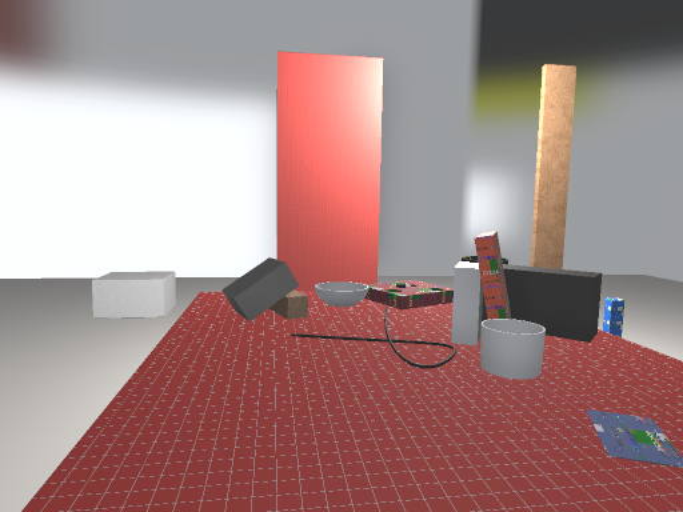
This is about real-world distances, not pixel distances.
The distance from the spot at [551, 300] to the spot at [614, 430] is 12 inches.
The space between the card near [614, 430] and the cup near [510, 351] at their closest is 3 inches.
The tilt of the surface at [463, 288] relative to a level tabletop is 90°.
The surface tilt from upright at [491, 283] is 0°.
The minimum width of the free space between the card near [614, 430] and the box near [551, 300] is 10 inches.
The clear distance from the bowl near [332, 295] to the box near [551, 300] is 8 inches.
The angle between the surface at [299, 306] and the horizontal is 90°.
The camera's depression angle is 6°.
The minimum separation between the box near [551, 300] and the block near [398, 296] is 5 inches.
